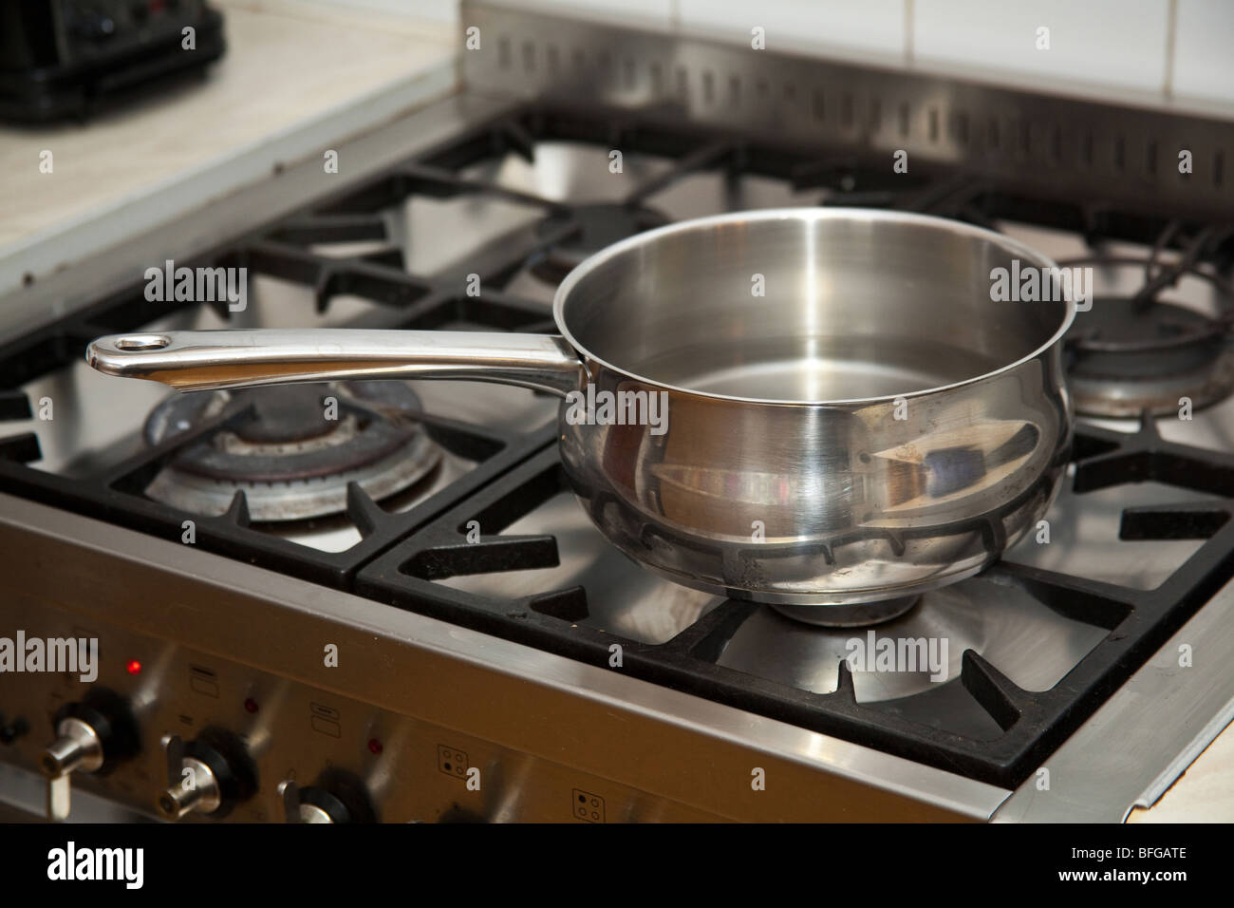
Could you tell me how long the saucepan handle is in the real world? Roughly is fine. -> approx. 6 in
How long is the burner cap seen at (291,448) physically? Roughly is fine. -> approx. 4 in
How long would the pot rim be if I held it up to a ruler? Roughly is fine. -> approx. 7 in
What is the real-world size of the stainless steel saucepan at its longest? Roughly is fine. -> approx. 13 in
